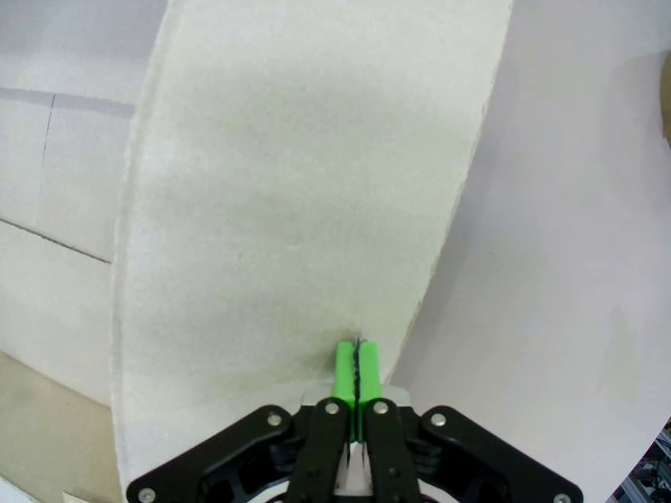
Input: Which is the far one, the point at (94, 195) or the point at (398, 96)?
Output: point at (94, 195)
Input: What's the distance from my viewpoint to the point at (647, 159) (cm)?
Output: 18.7
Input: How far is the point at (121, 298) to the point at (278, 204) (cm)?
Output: 5.9
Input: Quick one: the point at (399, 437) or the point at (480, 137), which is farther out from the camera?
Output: point at (480, 137)
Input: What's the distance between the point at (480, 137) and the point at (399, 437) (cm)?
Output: 16.5
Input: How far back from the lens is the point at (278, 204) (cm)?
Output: 11.2
